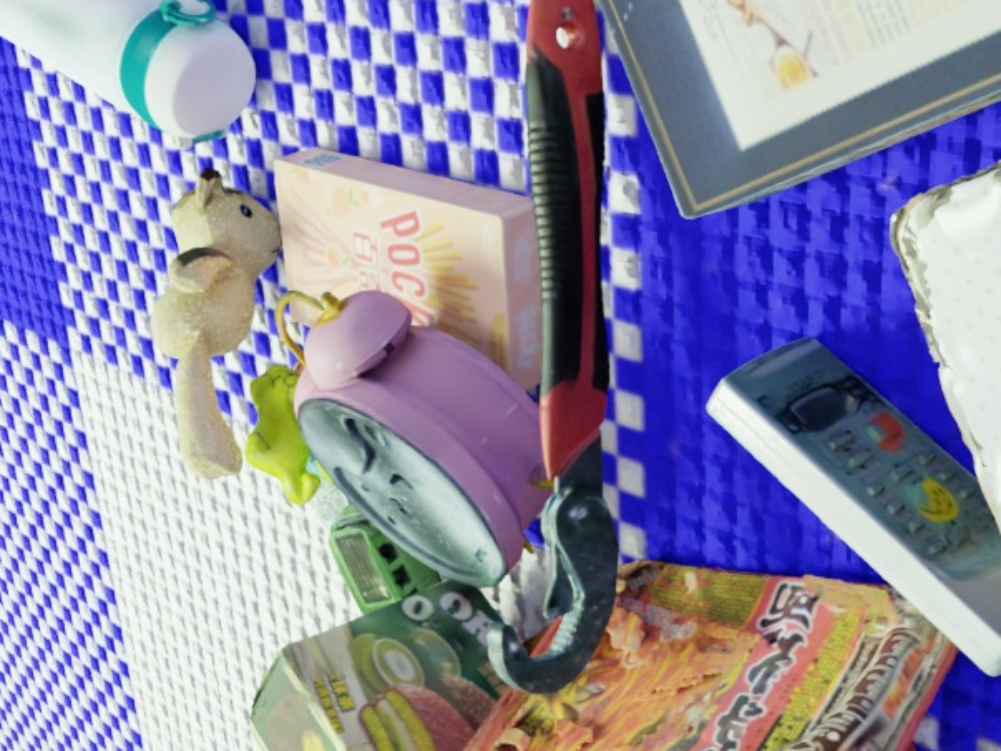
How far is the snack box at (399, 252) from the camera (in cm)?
70.1
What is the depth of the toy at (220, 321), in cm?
76.9
